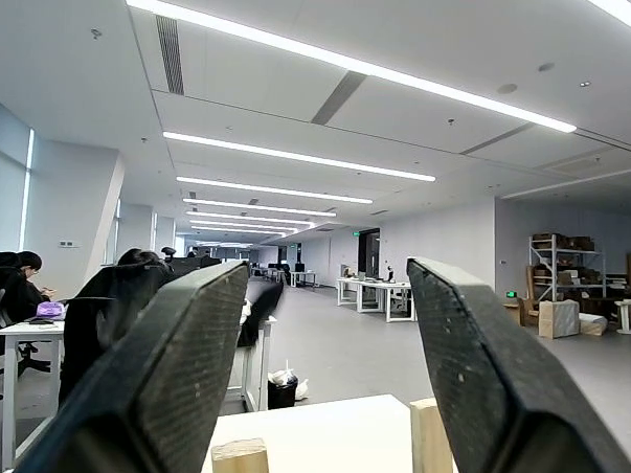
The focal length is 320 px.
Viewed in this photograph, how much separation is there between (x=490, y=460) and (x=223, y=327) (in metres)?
0.065

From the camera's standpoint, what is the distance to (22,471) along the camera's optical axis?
0.143 ft

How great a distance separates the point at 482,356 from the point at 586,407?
1.6 centimetres

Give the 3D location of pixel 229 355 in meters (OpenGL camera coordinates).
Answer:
(-0.024, -0.033, -0.088)

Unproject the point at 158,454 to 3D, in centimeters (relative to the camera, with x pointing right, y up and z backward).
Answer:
(-2.8, -3.9, -5.5)

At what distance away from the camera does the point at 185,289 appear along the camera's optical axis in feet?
0.234

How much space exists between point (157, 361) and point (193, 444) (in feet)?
0.078

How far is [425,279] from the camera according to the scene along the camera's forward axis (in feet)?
0.276

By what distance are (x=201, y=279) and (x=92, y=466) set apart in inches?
1.55

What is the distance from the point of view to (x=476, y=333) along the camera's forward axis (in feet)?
0.196

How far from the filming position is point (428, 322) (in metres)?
0.083

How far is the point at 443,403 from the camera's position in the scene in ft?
0.240

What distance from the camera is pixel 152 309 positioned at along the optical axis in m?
0.066

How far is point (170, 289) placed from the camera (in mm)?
72

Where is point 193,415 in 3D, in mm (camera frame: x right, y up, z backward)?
(-26, -38, -66)

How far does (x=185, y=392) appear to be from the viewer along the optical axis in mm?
63
